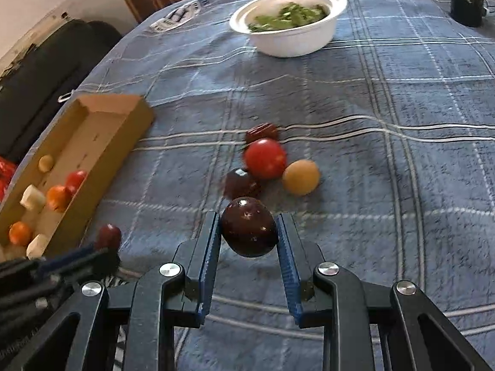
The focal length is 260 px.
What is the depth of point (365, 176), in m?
0.18
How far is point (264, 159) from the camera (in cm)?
20.0
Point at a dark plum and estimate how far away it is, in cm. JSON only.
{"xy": [248, 233], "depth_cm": 11.0}
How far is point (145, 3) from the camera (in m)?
1.27
